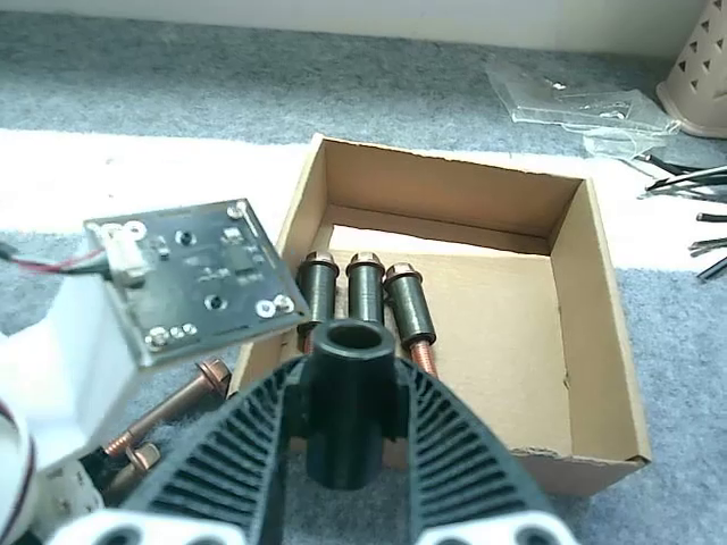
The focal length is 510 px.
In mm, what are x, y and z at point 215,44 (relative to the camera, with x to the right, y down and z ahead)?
(-128, -181, 408)

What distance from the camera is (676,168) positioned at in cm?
35.6

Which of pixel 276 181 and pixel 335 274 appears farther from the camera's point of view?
pixel 276 181

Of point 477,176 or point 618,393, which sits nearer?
point 618,393

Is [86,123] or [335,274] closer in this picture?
[335,274]

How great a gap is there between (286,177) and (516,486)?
27.0 cm

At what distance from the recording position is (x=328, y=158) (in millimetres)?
283

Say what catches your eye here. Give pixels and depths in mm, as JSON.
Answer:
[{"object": "black sleeve", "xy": [348, 443], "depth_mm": 113}, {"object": "cardboard box", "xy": [592, 295], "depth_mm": 246}]

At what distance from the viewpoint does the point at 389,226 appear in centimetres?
30.5

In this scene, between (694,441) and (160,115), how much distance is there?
0.37 meters

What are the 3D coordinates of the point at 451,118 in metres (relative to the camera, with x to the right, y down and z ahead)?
(0.056, -0.115, 0.382)

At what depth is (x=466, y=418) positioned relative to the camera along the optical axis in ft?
0.33

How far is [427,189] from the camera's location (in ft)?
0.96

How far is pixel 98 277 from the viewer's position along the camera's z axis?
108mm

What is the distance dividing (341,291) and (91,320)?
164mm

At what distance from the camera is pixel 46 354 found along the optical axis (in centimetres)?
12.9

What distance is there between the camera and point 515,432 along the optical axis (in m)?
0.23

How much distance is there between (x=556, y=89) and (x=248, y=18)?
259mm
